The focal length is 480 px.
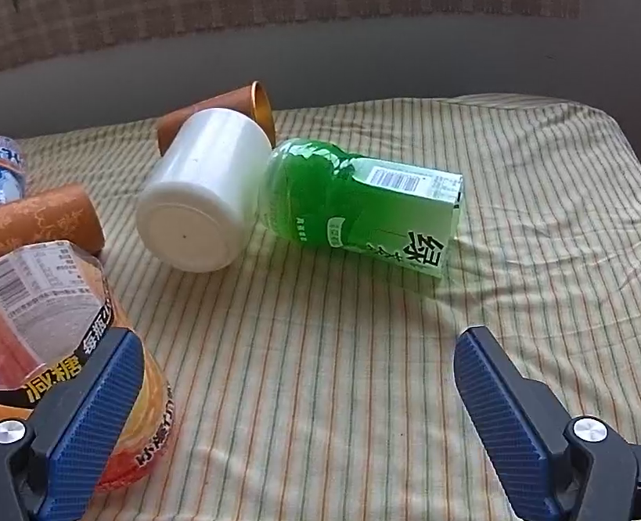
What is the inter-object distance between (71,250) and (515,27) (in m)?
0.519

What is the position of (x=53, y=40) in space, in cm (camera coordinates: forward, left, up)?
(50.0, 34.2, 27.4)

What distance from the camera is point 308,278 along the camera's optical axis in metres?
0.294

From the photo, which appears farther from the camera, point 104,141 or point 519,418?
point 104,141

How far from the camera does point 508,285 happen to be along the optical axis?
0.271 meters

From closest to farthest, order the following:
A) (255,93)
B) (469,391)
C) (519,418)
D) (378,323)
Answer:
(519,418) < (469,391) < (378,323) < (255,93)

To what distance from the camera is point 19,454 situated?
0.067 m

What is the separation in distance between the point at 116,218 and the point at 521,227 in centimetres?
30.0

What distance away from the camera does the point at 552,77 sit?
521 mm

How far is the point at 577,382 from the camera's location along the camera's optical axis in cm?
21.9

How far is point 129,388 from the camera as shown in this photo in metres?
0.104

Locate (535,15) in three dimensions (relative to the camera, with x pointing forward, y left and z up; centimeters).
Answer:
(46.8, -25.5, 27.6)

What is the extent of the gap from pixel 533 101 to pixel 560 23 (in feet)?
0.506

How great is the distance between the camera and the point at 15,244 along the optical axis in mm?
259

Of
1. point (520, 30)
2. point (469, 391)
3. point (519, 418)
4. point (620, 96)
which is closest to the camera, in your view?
point (519, 418)

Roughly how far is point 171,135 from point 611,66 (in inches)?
21.19

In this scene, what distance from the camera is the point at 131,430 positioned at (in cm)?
17.9

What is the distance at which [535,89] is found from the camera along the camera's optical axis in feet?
1.749

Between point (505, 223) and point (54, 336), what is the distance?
0.279 m

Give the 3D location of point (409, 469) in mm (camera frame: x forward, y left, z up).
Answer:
(204, -41, -96)

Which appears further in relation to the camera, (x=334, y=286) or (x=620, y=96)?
(x=620, y=96)

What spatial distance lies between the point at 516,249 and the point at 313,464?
7.17 inches
